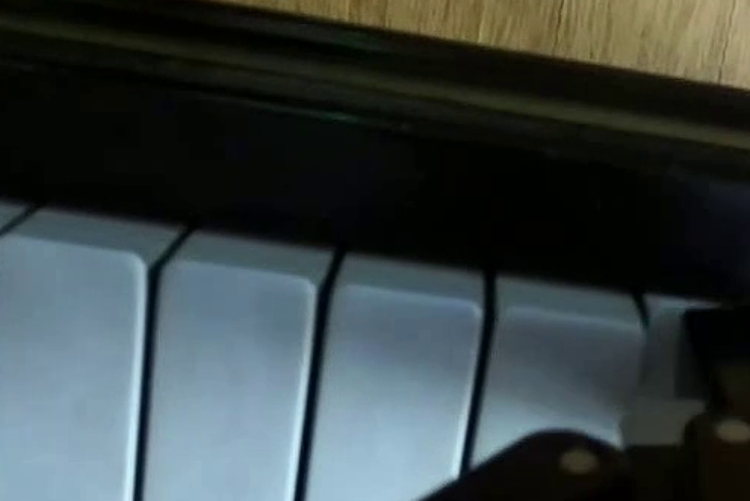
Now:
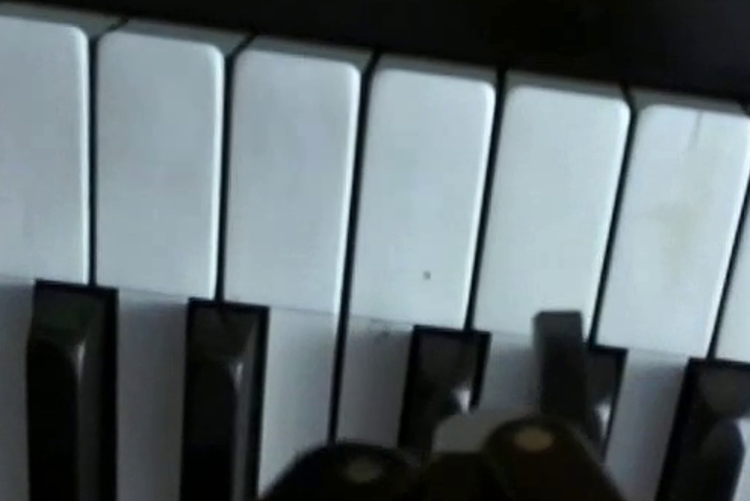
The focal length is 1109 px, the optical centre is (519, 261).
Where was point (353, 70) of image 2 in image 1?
[308, 282]
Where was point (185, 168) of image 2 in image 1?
[94, 398]
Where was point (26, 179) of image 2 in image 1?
out of view
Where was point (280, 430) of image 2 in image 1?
out of view
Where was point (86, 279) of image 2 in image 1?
out of view
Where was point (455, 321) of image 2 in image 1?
out of view
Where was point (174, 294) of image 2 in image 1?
out of view
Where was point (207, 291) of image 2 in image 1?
out of view
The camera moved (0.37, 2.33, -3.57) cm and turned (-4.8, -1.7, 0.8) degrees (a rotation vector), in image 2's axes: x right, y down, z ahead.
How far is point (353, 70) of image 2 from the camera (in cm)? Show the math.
Same point in image 1: (308, 282)
Lens distortion: small
Without the rotation = (308, 282) rotated by (4.8, 1.7, -0.8) degrees = (341, 192)
Parallax in y = 192 - 70 = 122 px
Pixels from centre = 192 - 261 = -69 px
Depth = (focal length × move down - pixels from centre × move ahead) / parallax = (1109 × 2.33 - (-69) × (-3.57)) / 122 = (2583.97 - 246.33) / 122 = 2337.64 / 122 = 19.2 cm
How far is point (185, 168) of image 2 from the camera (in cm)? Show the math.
Same point in image 1: (94, 398)
Lens distortion: small
Without the rotation = (94, 398) rotated by (4.8, 1.7, -0.8) degrees = (135, 309)
Parallax in y = 309 - 168 = 141 px
Pixels from centre = 309 - 261 = 48 px
Depth = (focal length × move down - pixels from centre × move ahead) / parallax = (1109 × 2.33 - 48 × (-3.57)) / 141 = (2583.97 - (-171.36)) / 141 = 2755.33 / 141 = 19.5 cm
